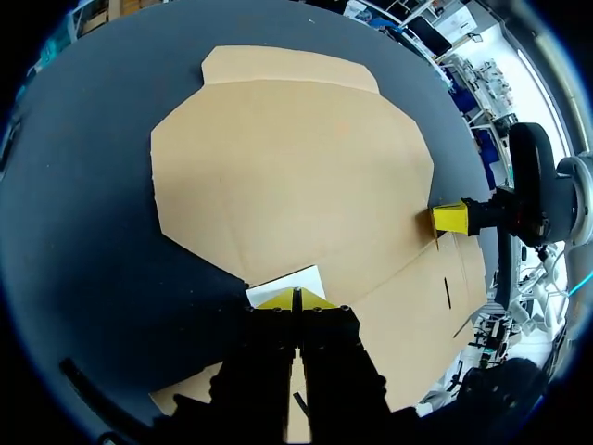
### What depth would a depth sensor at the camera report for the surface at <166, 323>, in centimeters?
Approx. 7.8 cm.

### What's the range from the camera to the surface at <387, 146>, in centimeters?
Approx. 16.0 cm.

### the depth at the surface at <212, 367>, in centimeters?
Approx. 8.1 cm.

